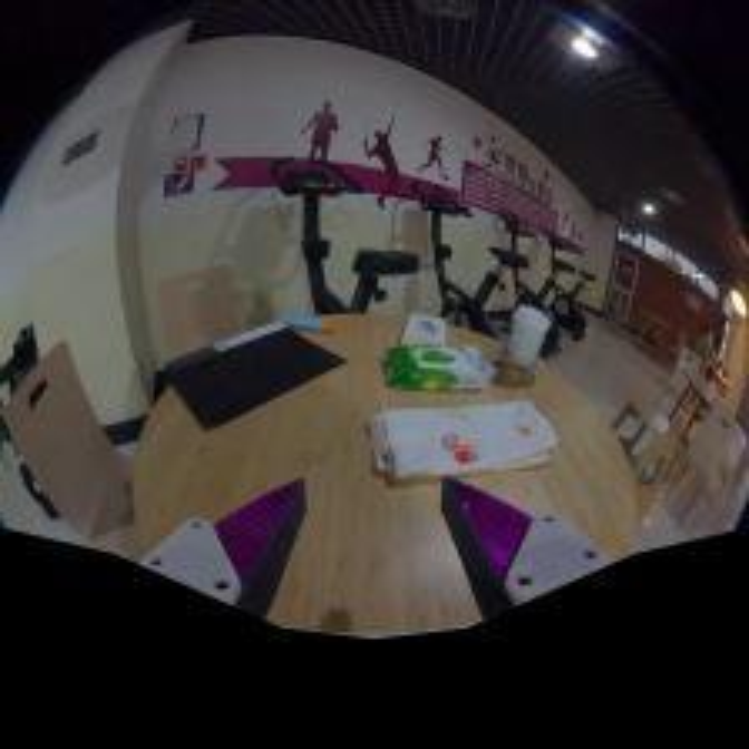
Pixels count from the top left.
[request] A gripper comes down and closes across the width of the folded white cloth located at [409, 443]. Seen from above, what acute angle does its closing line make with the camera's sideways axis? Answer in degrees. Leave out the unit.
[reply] 76
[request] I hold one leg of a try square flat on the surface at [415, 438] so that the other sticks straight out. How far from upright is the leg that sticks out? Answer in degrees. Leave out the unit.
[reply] 6
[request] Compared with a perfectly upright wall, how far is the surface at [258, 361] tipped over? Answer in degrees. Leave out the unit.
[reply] 86
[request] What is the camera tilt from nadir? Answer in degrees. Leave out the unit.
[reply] 60
